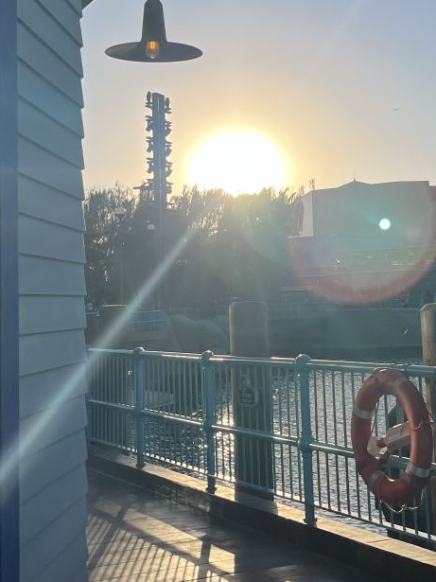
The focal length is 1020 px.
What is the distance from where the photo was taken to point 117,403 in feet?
34.6

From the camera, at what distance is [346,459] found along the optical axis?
21.8 feet

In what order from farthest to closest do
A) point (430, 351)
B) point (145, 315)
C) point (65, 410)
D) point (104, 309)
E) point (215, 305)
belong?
point (215, 305) > point (145, 315) > point (104, 309) > point (430, 351) > point (65, 410)

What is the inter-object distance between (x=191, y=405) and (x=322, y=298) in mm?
58445

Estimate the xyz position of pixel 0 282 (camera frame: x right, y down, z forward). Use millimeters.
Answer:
(-718, -33, 3457)

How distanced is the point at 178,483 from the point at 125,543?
1577 mm

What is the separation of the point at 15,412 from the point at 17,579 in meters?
0.55

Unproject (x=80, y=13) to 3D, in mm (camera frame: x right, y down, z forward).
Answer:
(-684, -1385, 5062)

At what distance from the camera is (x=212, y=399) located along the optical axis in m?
8.40

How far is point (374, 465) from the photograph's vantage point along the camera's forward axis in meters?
5.95

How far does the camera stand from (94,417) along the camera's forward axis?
11.2m

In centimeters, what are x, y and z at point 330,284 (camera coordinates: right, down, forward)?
(820, -51, 7377)

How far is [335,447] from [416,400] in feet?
4.57

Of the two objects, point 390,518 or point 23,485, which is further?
point 390,518

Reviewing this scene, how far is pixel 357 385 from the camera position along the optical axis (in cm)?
709

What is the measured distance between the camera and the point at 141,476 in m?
9.66

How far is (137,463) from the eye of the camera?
988 cm

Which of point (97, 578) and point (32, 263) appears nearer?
point (32, 263)

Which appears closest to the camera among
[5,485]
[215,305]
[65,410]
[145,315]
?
[5,485]

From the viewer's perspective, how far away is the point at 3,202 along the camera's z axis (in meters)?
3.52

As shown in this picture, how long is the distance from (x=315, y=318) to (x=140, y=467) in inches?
1595

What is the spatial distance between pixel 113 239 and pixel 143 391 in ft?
173
